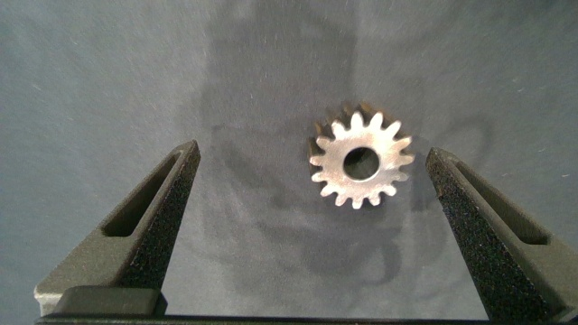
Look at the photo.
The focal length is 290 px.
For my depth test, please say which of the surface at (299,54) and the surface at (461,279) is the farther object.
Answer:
It would be the surface at (461,279).
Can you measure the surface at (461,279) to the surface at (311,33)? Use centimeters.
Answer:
Just about 17.0 centimetres.
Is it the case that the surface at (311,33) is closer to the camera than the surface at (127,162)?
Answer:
yes
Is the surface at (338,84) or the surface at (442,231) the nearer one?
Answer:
The surface at (338,84) is closest.
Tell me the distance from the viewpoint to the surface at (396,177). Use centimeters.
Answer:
12.4 centimetres or so.
